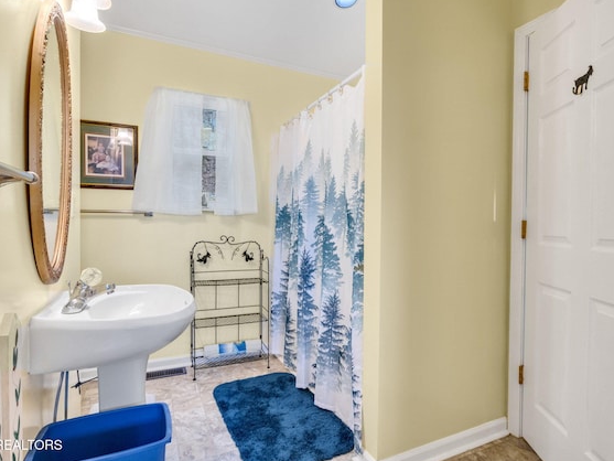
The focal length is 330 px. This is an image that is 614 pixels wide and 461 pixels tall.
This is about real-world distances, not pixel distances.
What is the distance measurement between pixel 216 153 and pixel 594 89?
2.33 m

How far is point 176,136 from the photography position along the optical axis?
8.30 ft

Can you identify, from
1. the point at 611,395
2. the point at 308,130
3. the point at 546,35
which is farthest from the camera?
the point at 308,130

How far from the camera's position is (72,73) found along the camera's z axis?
1.80 meters

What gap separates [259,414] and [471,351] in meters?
1.25

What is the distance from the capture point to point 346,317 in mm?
1808

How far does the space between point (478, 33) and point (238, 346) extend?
2.69 metres

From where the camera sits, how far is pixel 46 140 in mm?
1225

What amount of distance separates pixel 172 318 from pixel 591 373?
1.68 m

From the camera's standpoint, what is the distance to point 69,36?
67.5 inches

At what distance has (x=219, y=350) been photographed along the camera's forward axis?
2707mm

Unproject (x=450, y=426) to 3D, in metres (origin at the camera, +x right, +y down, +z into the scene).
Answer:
(0.73, 0.99, 1.65)

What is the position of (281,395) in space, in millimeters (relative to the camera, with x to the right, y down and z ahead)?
(-163, 1075, 2152)

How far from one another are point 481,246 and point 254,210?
1.72 metres

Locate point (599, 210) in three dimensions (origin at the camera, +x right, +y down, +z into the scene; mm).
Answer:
(1175, -82, 1293)

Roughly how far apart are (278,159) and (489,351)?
6.49 feet

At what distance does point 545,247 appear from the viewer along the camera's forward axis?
1575mm

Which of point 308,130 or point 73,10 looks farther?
point 308,130

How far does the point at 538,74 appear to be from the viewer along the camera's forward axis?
5.28 feet

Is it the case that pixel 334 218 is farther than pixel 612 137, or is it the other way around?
pixel 334 218

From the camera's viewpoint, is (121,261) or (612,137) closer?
(612,137)

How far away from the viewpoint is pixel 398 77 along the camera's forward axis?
147 centimetres

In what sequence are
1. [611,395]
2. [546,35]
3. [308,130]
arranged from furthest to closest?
1. [308,130]
2. [546,35]
3. [611,395]
